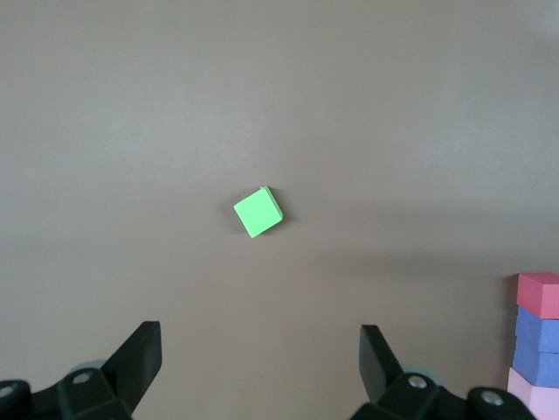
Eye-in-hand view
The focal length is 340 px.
After turning the printed photo 180 degrees, which side of the green cube at pixel (258, 212) is the pink cube at pixel (542, 400) on, left or right?
(A) left (B) right
=> A
If you tore the picture into two strips with a vertical tear separating the red block at pixel (538, 288) from the green cube at pixel (258, 212), which strip would the red block at pixel (538, 288) be on, the right or left strip?
(A) left (B) right
=> B
Plotting raw top-origin pixel (x, y) centers on a standard y-up chart, which point sits nearer the chart's bottom, the green cube at pixel (258, 212) or the red block at pixel (538, 288)?
(A) the green cube (B) the red block
=> A
Would the pink cube at pixel (542, 400) sit on the right once the photo is rotated through 180 degrees?
(A) no (B) yes
=> A
After a left-right mirror of this image, would the red block at pixel (538, 288) sit in the left or right half?
(A) left (B) right
=> A
